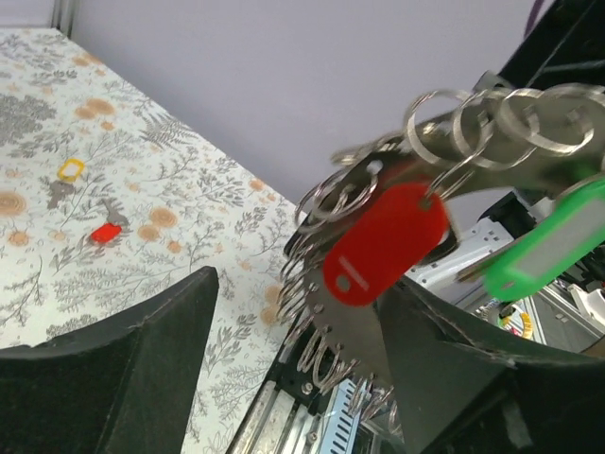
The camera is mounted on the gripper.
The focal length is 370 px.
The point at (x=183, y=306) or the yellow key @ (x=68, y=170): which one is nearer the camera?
The point at (x=183, y=306)
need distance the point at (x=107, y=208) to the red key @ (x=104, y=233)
About 5.1 cm
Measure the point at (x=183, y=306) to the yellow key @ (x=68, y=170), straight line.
About 49.5 cm
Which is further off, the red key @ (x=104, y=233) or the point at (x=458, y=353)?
The red key @ (x=104, y=233)
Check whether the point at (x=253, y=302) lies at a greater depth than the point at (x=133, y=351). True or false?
True
